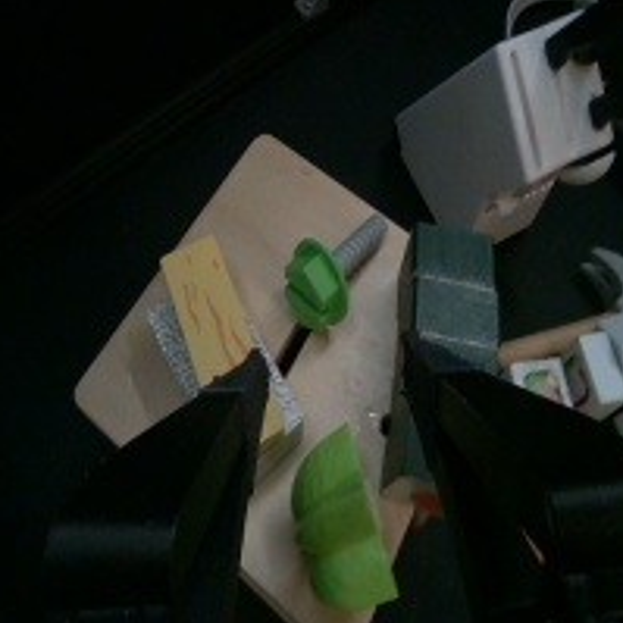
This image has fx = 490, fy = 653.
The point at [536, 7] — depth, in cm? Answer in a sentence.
From where the picture was taken, the point at [536, 7] is about 48.4cm away.
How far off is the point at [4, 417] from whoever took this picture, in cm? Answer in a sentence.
Seen from the camera, the point at [4, 417] lies at a depth of 32.9cm.
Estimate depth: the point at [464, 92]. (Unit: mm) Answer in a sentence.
Looking through the camera, the point at [464, 92] is about 314mm away.
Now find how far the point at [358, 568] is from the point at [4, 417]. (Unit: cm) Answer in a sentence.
The 3D distance between the point at [4, 417] and the point at [358, 568] comes to 27.0cm.
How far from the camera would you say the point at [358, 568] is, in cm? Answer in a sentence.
In camera coordinates, the point at [358, 568] has a depth of 17.6cm.
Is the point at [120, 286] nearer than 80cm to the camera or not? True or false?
true
